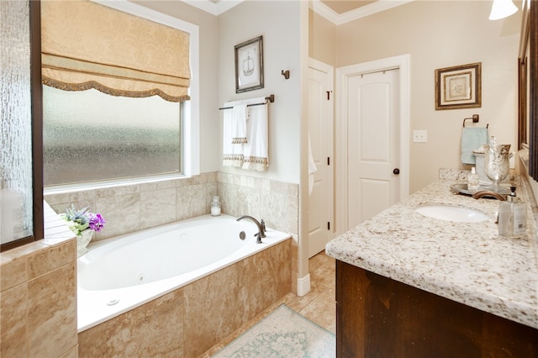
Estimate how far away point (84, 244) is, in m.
1.89
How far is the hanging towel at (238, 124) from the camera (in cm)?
258.8
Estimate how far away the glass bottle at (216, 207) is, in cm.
286.3
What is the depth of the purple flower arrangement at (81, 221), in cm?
191.0
